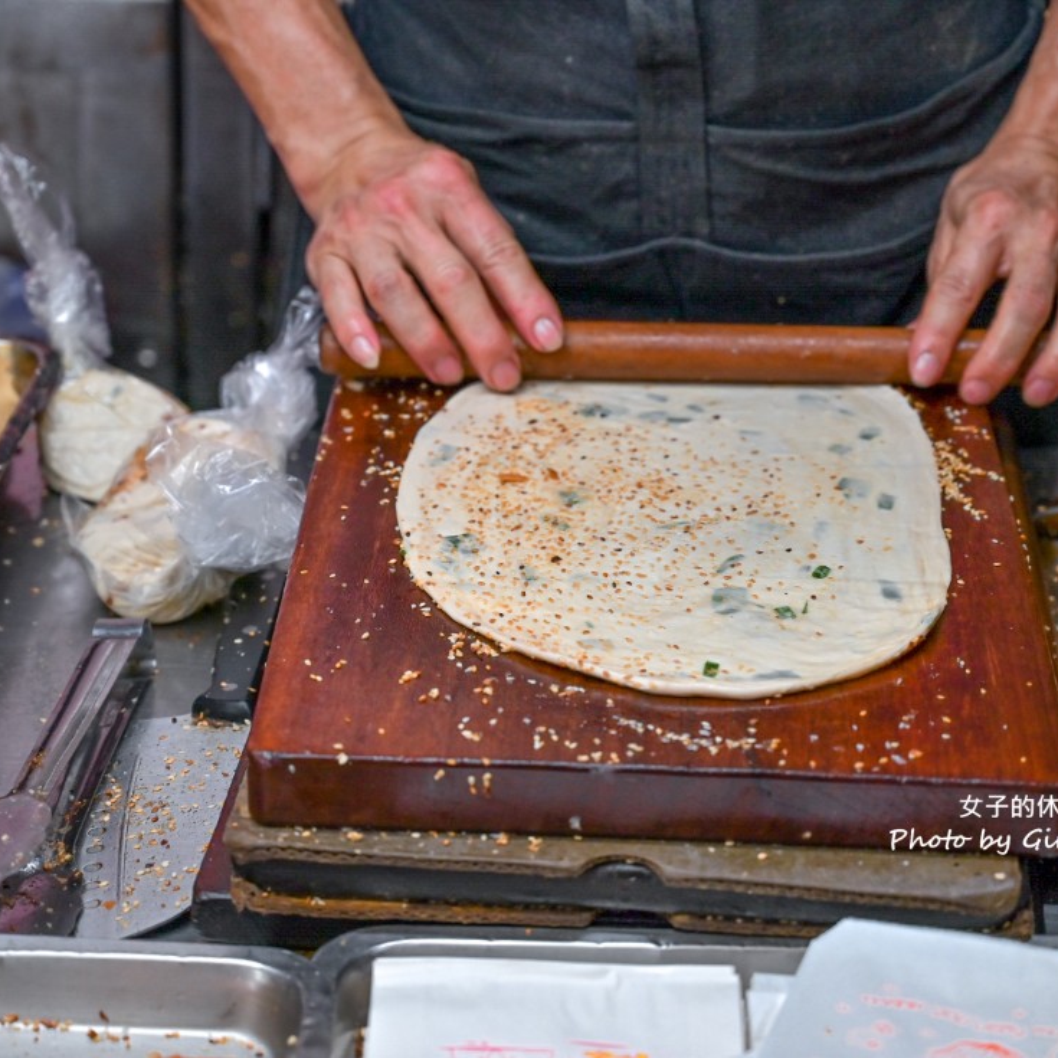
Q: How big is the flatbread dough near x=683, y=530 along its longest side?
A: It's 24.2 centimetres long.
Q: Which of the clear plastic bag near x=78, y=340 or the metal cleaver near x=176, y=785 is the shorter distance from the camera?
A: the metal cleaver
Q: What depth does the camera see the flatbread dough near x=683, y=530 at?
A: Maybe 103.9 centimetres.
